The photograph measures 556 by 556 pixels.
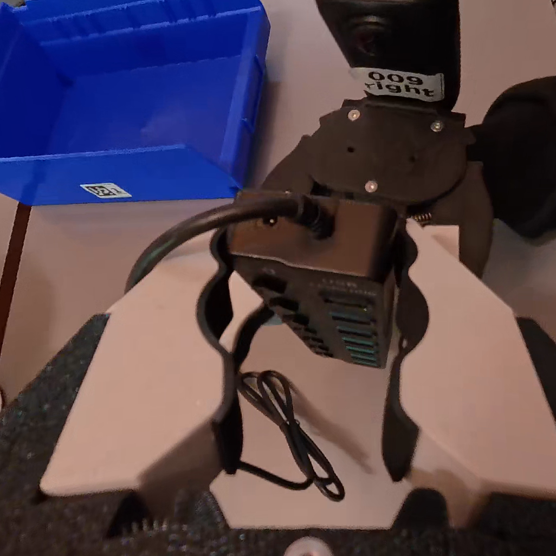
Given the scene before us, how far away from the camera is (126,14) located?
478mm

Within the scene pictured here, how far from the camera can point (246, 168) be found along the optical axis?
448 mm

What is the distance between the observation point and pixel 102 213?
1.605 ft

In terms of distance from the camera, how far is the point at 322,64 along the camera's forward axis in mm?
461

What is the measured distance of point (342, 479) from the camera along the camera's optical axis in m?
0.323

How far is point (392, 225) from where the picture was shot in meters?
0.110

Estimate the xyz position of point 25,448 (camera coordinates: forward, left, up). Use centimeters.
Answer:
(7.1, 3.8, -2.6)

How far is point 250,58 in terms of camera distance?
1.386 ft

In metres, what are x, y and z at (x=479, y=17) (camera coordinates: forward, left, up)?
(0.415, -0.205, 0.263)

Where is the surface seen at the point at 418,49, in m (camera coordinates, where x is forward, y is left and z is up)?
(0.151, -0.051, 0.082)

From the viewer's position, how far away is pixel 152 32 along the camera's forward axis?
49.3 cm

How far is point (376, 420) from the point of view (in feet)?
1.076
